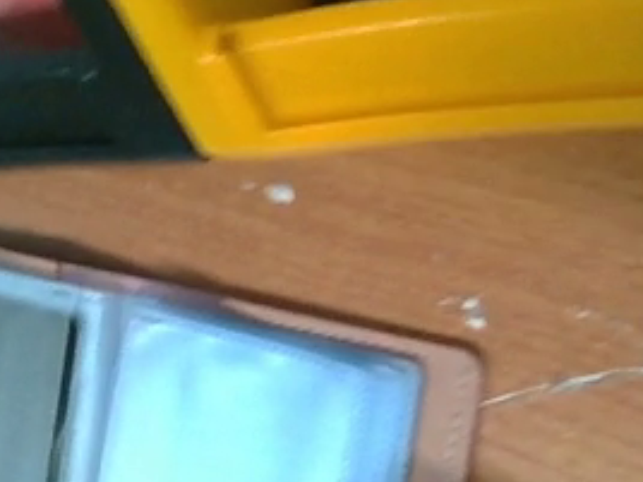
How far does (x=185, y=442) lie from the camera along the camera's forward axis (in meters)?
0.20

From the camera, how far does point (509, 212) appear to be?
7.30 inches

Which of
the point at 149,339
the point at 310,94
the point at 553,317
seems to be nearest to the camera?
the point at 310,94

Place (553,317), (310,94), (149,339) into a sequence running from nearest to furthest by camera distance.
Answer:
(310,94) → (553,317) → (149,339)

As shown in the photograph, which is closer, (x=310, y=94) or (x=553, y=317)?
(x=310, y=94)

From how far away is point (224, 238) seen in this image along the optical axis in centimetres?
21.0

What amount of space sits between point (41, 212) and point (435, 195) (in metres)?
0.10

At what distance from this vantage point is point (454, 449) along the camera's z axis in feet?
0.61

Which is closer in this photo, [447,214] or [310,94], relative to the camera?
[310,94]

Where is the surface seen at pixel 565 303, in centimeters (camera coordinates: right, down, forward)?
(4.6, 1.2, 18.2)

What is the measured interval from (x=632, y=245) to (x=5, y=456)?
0.15 m

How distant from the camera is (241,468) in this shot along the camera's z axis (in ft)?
0.64

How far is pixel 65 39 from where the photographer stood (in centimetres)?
20.5

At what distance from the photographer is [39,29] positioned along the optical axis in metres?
0.21

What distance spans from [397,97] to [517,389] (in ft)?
0.22

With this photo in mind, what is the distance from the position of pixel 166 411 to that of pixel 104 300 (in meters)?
0.03

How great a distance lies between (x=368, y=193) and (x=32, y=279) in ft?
0.27

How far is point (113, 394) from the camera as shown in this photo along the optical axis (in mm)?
208

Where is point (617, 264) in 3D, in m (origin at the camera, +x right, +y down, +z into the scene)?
(0.055, 0.004, 0.178)

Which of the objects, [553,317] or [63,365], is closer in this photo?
[553,317]

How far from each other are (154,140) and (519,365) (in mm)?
82

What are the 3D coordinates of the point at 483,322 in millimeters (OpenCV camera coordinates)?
(32, 16, 188)

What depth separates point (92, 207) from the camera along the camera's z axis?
0.22m
